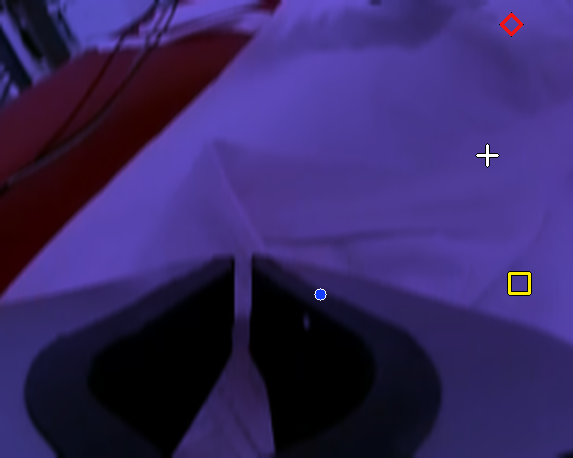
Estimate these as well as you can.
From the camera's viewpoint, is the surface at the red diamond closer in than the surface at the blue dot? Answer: nope
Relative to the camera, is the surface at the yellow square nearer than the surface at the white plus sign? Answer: yep
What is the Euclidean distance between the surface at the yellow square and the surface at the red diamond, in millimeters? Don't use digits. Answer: two hundred four millimetres
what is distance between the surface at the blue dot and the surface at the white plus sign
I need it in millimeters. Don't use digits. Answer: one hundred ten millimetres
